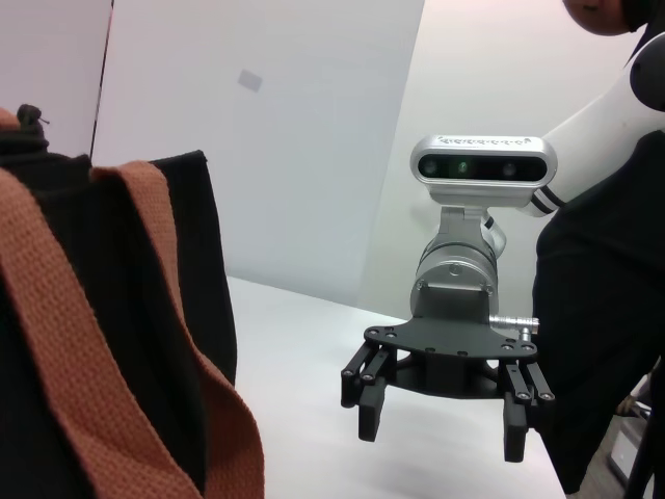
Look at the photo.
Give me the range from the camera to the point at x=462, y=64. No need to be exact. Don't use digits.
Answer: one thousand four hundred eighty-three millimetres
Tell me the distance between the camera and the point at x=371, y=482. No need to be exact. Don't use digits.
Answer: four hundred nine millimetres
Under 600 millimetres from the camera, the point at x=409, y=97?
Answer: no
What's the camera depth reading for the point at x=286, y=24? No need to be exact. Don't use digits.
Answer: eight hundred twenty-five millimetres
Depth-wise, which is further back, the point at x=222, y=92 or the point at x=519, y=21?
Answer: the point at x=519, y=21
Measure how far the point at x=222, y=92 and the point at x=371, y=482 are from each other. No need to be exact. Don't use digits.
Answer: five hundred ninety-six millimetres
